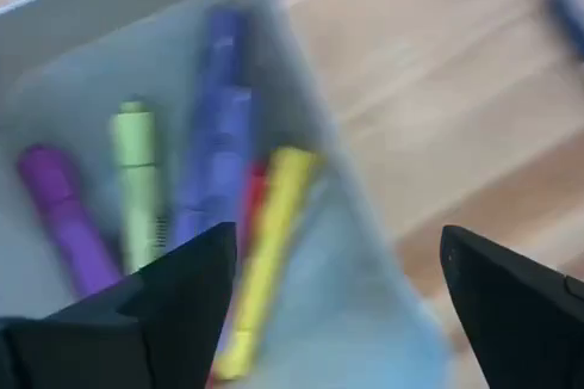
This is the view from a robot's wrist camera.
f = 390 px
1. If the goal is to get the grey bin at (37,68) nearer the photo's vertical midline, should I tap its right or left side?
Left.
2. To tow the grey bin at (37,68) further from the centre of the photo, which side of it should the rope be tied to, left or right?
Left.
